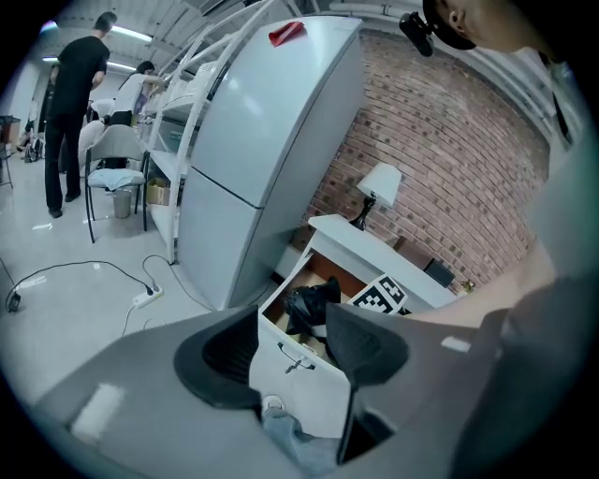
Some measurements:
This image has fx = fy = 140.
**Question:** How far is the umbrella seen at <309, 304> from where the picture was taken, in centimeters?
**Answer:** 30.6 centimeters.

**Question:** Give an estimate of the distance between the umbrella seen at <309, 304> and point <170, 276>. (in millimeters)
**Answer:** 979 millimeters.

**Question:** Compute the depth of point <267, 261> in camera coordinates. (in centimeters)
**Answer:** 84.7 centimeters.

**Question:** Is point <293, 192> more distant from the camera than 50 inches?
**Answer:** No.

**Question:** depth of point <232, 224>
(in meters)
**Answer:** 0.503 meters.

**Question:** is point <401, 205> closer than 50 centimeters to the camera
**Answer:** No.

